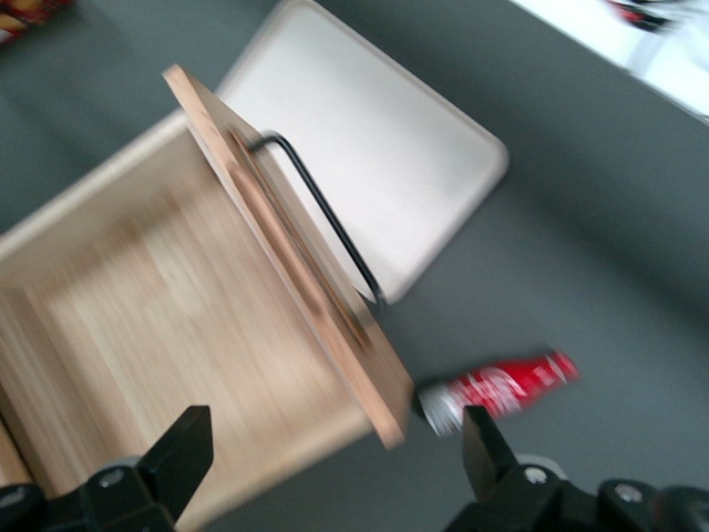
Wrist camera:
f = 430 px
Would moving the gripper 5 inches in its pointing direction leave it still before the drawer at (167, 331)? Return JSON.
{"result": true}
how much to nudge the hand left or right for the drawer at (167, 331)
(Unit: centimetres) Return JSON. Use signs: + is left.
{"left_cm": 16.6}
